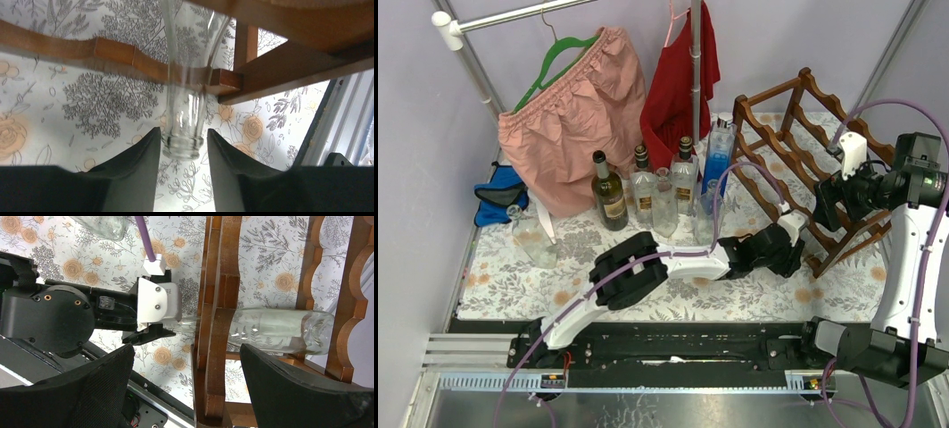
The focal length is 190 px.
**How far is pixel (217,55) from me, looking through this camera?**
0.21 m

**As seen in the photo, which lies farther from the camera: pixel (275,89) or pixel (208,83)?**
pixel (208,83)

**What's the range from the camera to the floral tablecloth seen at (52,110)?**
0.15 m

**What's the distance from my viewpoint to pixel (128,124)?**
0.17 m

